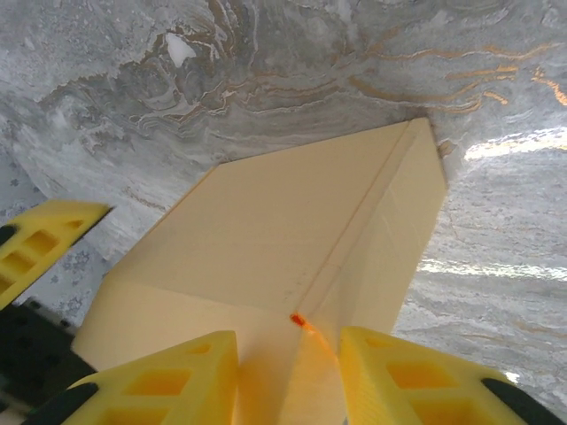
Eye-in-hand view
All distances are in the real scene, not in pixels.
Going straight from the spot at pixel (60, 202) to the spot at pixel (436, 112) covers 7.2 inches.
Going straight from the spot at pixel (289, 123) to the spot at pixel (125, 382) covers 5.9 inches.
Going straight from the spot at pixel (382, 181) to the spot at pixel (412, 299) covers 5.2 inches.
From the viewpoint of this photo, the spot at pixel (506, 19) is 4.3 inches away.
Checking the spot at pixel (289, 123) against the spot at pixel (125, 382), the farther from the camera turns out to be the spot at pixel (289, 123).
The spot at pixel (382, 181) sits 4.9 inches from the camera.
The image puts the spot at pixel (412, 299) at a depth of 8.9 inches.
